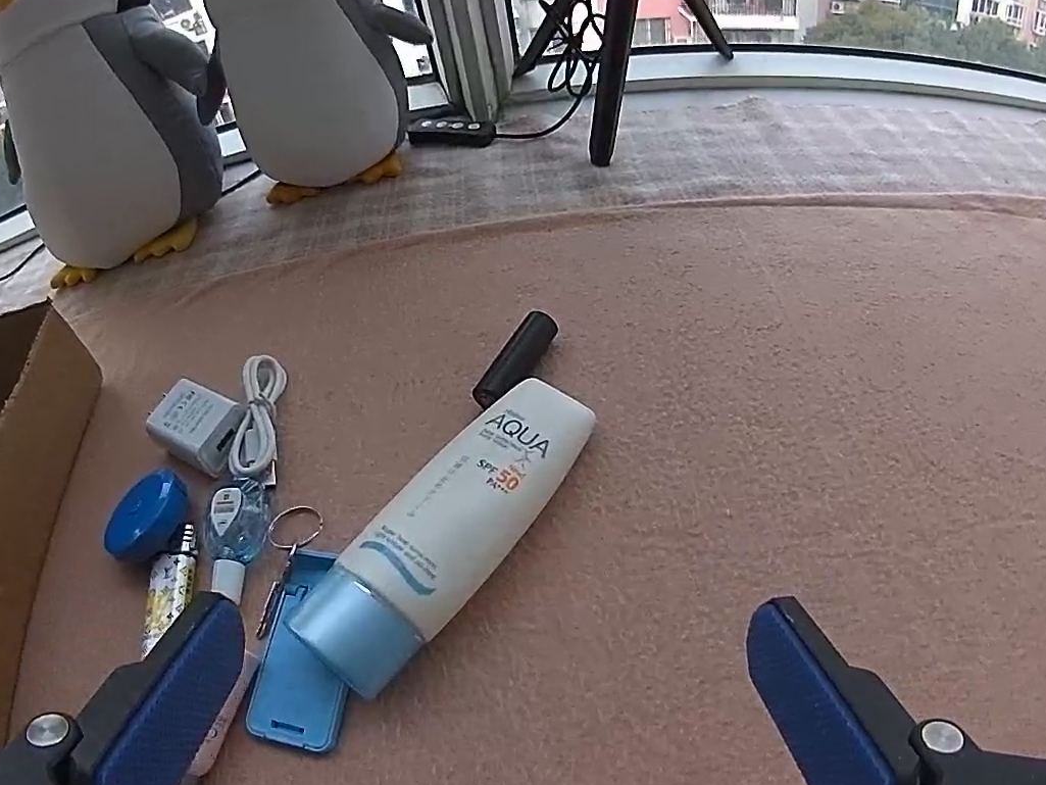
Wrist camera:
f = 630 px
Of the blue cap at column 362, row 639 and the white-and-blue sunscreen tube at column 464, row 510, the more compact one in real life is the blue cap.
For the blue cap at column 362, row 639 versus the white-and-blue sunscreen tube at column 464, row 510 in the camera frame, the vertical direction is down.
